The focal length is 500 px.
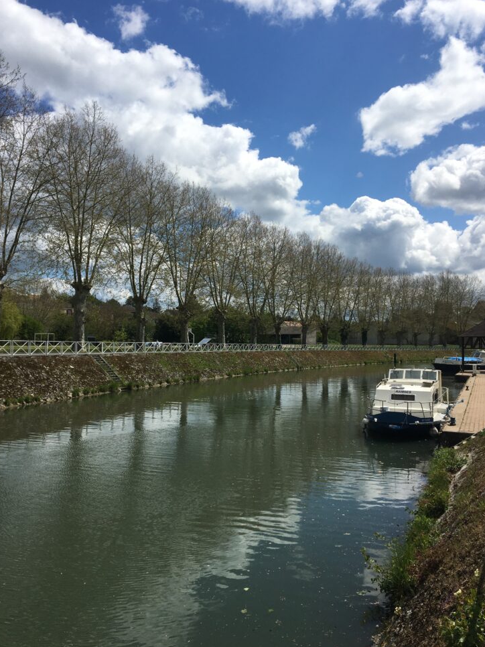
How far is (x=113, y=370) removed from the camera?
109 feet

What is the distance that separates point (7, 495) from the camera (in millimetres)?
11358

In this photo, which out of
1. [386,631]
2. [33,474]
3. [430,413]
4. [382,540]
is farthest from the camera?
[430,413]

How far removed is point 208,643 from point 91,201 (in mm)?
31663

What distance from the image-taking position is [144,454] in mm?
15260

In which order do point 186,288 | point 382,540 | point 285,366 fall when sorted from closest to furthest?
point 382,540 → point 186,288 → point 285,366

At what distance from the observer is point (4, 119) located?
21469 mm

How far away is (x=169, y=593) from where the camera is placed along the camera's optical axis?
7113 millimetres

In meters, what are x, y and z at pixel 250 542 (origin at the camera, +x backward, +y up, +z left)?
(-8.87, -3.92, -0.15)

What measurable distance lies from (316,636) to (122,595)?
279 centimetres

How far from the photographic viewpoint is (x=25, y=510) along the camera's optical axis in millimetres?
10390

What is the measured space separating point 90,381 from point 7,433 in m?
12.1

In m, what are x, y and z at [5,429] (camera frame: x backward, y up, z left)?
(-18.57, -3.98, 8.90)

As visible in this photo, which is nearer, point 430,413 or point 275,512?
point 275,512

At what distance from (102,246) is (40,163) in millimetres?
6859

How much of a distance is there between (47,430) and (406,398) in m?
13.9

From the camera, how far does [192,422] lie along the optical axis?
20911 mm

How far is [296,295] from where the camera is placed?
6487cm

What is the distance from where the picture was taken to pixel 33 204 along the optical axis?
2923 centimetres

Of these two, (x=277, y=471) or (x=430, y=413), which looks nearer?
(x=277, y=471)

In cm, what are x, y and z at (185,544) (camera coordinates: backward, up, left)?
(-879, -392, 100)

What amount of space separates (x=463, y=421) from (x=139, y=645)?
14627 mm
